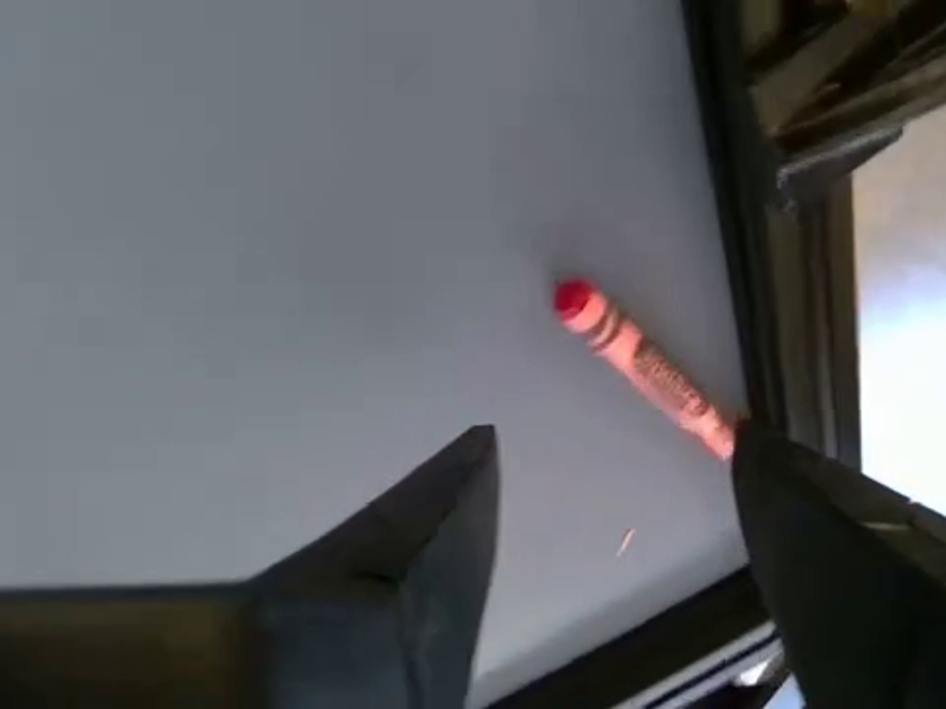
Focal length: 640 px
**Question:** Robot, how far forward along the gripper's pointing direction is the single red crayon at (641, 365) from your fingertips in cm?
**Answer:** About 3.6 centimeters

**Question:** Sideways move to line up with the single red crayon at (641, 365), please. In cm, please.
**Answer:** Right by 1.0 centimeters

